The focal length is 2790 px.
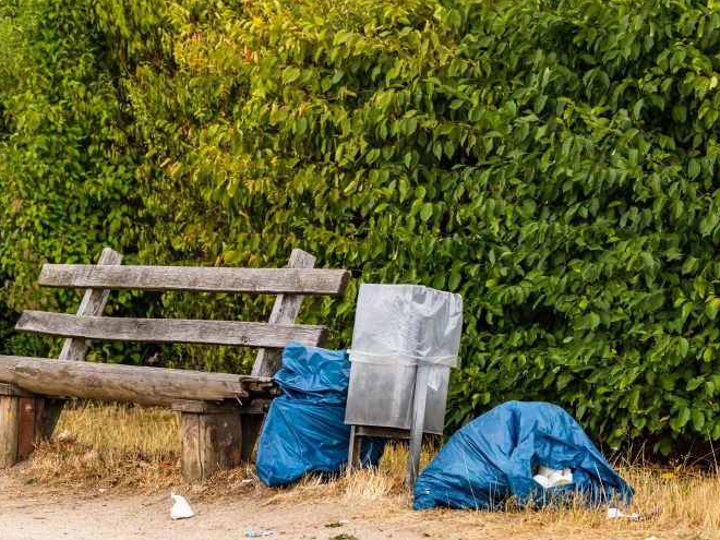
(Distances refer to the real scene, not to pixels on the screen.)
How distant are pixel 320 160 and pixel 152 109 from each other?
331cm

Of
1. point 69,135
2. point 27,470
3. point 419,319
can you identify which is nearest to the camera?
point 419,319

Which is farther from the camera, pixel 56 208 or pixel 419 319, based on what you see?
pixel 56 208

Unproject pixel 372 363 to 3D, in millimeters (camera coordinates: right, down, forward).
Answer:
(61, 454, 13476)

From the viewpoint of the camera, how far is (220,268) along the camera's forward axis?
1567 cm

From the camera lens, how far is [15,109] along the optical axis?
2007 centimetres

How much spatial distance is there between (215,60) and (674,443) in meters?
4.09

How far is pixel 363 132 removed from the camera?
15.3 meters

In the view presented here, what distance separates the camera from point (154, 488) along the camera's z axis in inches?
577

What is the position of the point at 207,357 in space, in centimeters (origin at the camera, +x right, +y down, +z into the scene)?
(-101, 58, 1845)

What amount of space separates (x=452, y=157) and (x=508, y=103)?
832mm

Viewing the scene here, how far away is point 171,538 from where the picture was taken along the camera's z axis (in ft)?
41.4

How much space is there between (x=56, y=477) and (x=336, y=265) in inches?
82.0

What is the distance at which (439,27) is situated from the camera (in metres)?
15.2

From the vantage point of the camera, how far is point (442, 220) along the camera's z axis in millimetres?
15525

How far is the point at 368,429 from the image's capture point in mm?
13810

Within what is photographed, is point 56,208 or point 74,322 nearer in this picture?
point 74,322

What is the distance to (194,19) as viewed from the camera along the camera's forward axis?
62.2 feet

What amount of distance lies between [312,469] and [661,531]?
2.69 meters

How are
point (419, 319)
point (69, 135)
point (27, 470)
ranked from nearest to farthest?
1. point (419, 319)
2. point (27, 470)
3. point (69, 135)

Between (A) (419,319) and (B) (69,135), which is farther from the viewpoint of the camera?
(B) (69,135)

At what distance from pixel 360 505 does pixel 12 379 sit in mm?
3413

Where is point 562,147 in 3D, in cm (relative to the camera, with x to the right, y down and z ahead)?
(102, -61, 1400)
